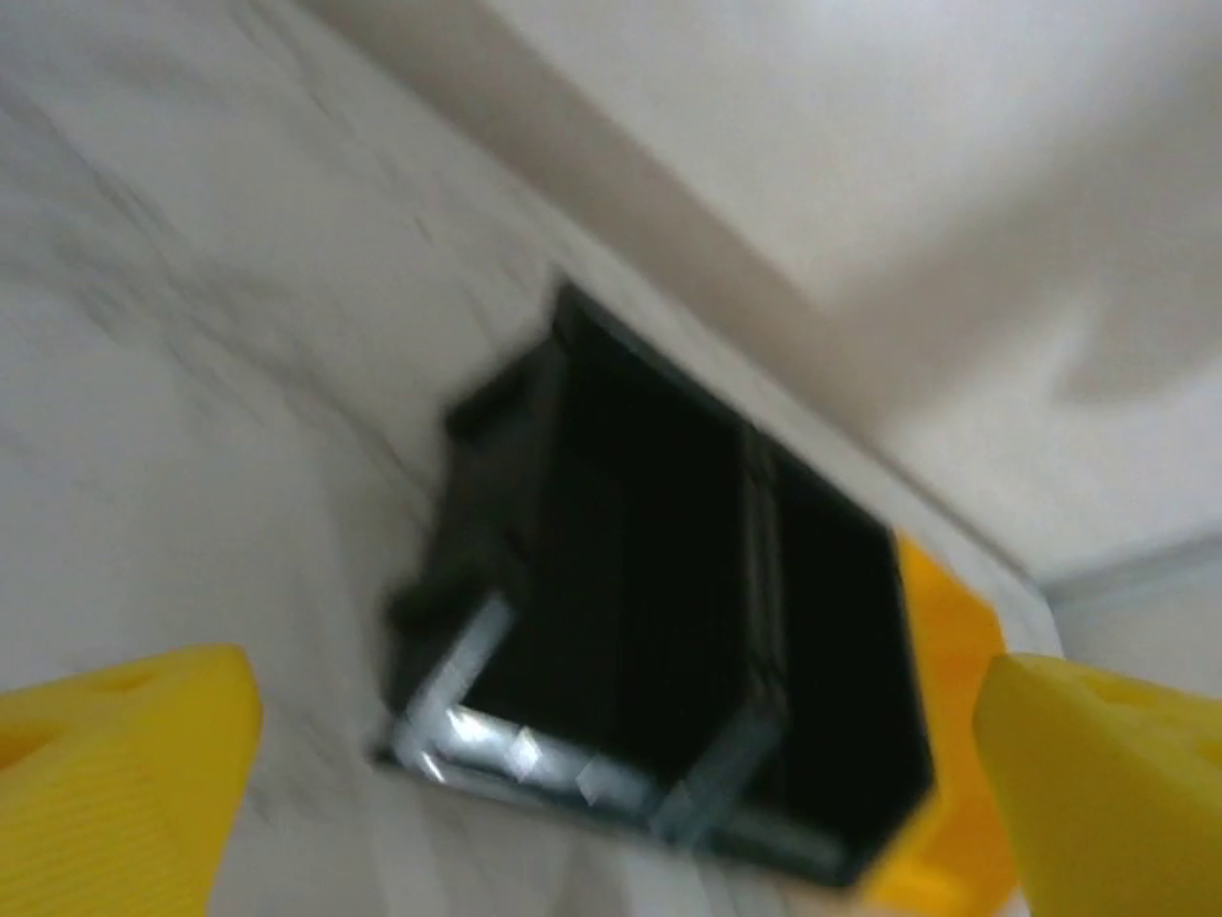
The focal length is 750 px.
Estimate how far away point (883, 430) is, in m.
0.643
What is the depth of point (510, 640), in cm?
29.9
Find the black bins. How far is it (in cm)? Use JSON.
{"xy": [669, 612], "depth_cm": 32.3}
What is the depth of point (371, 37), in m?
0.403
